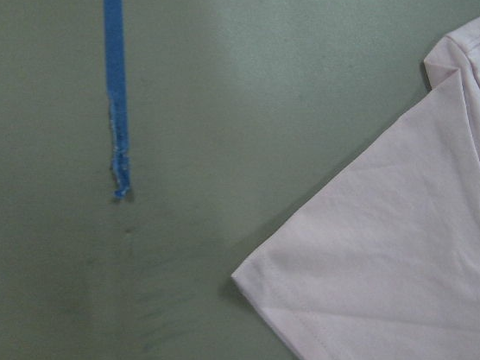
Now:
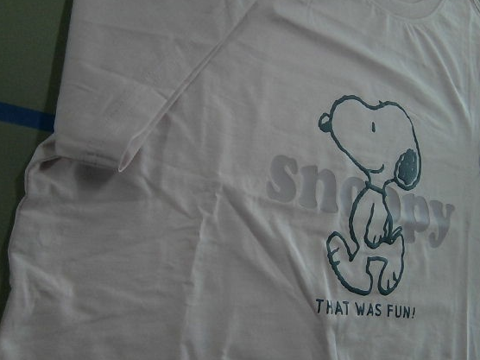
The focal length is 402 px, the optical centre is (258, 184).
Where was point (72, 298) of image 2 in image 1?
out of view
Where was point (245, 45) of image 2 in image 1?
out of view
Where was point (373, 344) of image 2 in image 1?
out of view
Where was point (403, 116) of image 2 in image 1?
out of view
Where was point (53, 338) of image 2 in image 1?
out of view
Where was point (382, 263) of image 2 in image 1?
out of view
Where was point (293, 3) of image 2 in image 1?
out of view
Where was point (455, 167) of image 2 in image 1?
out of view
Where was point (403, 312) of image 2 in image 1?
out of view
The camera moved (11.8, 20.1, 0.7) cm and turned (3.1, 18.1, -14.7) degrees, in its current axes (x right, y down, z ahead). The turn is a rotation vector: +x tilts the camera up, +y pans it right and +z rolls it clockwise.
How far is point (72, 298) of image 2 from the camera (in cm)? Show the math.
Same point in image 1: out of view, so can't triangulate
Estimated depth ≈ 21.9 cm
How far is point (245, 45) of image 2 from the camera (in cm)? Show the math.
Same point in image 1: out of view, so can't triangulate
Estimated depth ≈ 29.5 cm
